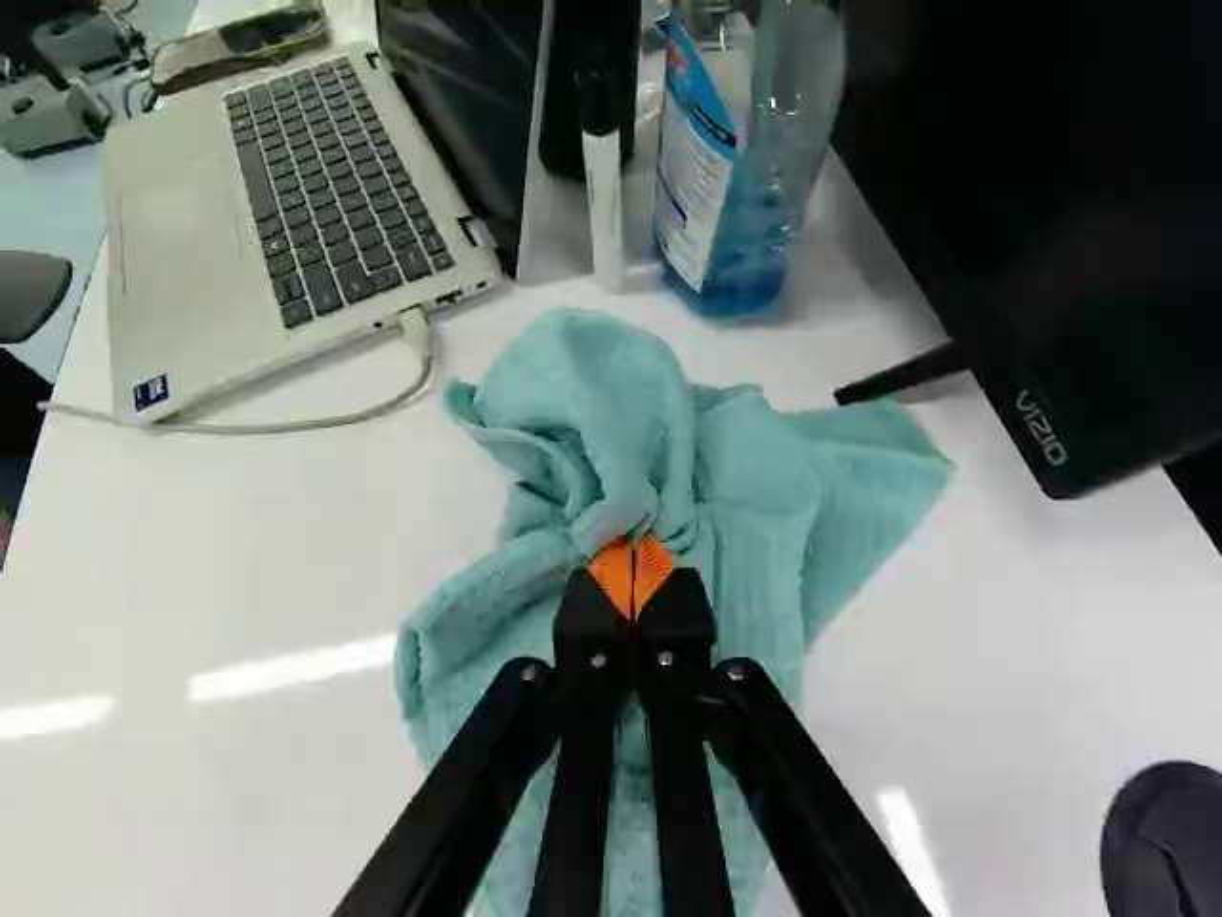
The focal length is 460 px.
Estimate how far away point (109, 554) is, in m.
0.217
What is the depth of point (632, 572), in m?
0.145
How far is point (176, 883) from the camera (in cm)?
16.6
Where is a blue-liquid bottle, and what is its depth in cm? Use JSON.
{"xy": [753, 67], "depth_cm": 17.1}
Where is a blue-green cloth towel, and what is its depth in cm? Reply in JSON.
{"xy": [787, 507], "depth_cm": 19.7}
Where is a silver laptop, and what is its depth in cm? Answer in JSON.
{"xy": [287, 211], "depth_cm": 29.6}
